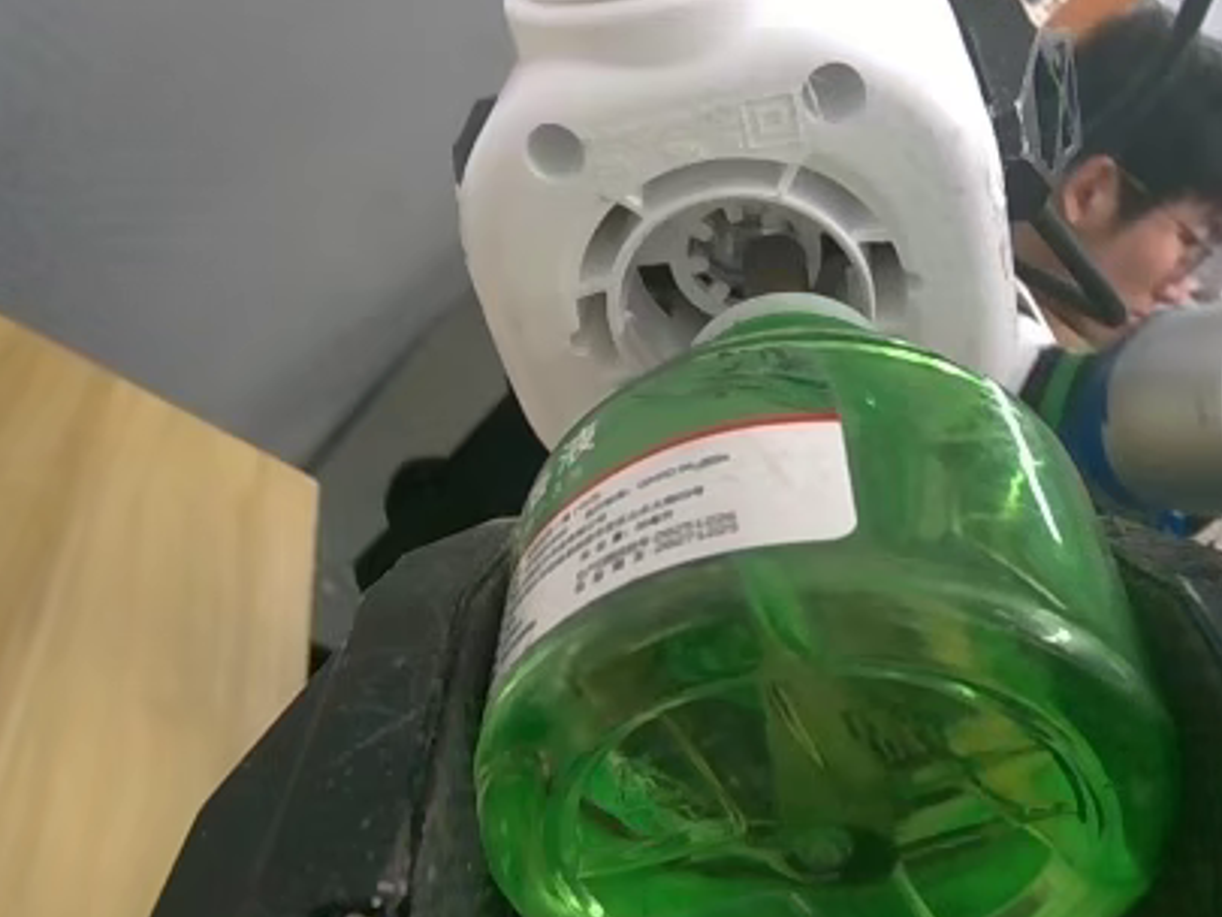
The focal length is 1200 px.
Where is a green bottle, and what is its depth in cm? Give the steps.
Position in the image: (828, 746)
Endpoints: (508, 615), (1171, 733)
Size in the image = sqrt((1171 - 508)^2 + (733 - 615)^2) = 673 px
Actual size ≈ 4.0 cm
Distance from the camera = focal length * actual size / size in the image = 1200 * 4.0 / 673 = 7.1 cm
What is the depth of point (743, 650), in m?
0.07
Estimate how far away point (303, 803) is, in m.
0.06
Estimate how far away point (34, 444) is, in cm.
46.6
